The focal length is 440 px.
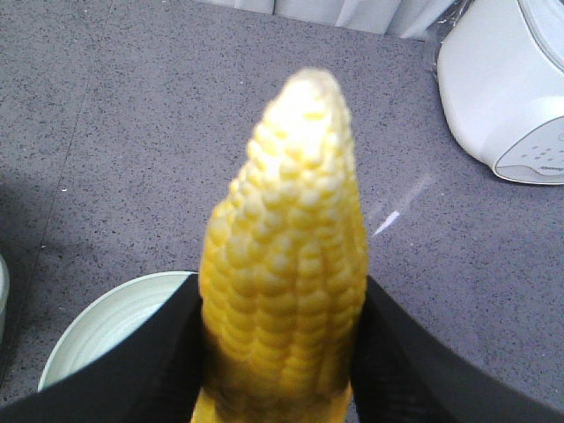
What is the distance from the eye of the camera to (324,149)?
3.25 inches

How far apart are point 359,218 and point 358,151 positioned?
0.406 meters

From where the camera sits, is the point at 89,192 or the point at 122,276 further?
the point at 89,192

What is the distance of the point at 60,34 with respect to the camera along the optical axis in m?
0.485

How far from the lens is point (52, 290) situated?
0.372m

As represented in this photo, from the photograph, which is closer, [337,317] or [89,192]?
[337,317]

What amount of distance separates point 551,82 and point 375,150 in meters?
0.179

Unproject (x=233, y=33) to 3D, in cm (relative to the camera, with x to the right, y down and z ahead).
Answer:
(-5.8, -19.9, 53.3)

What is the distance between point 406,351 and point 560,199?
1.734 feet

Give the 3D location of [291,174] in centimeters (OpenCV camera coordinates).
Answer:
(0.2, -0.4, 8.3)

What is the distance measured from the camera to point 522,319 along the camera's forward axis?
1.442ft

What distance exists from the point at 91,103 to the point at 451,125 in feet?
1.289

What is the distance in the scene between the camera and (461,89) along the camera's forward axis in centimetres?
47.7

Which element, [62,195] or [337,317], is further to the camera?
[62,195]

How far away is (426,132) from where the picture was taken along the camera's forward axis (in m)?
0.519

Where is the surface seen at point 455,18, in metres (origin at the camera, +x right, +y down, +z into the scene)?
(0.215, -0.222, 0.542)

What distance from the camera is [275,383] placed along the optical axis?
97 millimetres

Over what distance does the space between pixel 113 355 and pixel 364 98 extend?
491 millimetres

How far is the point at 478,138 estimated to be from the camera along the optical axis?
46.7cm

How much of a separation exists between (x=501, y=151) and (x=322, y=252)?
1.383 ft

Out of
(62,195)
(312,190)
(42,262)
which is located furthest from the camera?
(62,195)

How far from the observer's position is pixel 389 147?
50.1 centimetres

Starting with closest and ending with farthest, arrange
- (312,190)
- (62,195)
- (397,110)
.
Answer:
(312,190), (62,195), (397,110)
